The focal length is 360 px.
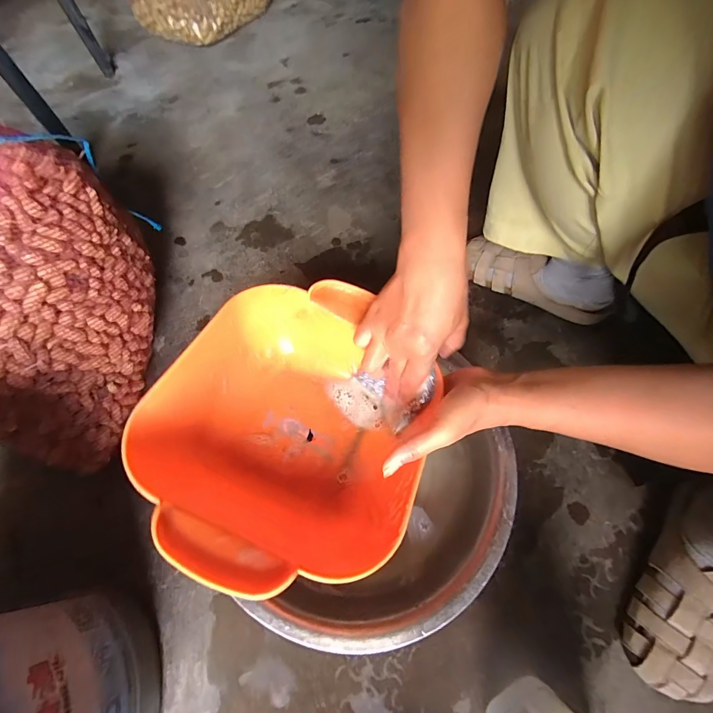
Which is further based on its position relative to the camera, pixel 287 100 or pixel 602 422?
pixel 287 100

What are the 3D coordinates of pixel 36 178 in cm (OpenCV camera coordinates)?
(-33.3, -18.5, 37.5)

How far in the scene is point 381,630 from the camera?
33.1 centimetres

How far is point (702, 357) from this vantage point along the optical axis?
38.8 centimetres

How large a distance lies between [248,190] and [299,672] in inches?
30.36

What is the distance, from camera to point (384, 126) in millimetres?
797

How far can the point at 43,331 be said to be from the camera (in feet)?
1.287

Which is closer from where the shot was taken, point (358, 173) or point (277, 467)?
point (277, 467)

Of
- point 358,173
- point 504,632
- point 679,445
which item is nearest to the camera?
point 679,445

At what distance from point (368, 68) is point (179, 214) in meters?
0.601

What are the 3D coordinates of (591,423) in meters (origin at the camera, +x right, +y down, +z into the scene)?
(0.186, 0.053, 0.285)

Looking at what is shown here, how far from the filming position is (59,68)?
35.56 inches

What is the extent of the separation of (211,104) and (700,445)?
1.047 m

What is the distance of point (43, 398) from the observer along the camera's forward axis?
41.3 centimetres

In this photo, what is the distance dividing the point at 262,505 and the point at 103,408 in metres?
0.276

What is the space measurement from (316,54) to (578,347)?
37.99 inches

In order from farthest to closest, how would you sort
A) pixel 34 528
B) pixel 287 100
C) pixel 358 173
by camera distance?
pixel 287 100, pixel 358 173, pixel 34 528

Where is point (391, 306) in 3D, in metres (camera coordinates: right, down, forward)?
(0.031, -0.044, 0.318)

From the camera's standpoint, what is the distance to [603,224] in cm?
33.3

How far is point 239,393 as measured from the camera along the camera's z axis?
378mm

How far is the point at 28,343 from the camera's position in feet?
1.261

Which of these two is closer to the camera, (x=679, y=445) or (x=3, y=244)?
(x=679, y=445)

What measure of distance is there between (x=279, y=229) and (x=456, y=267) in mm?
477
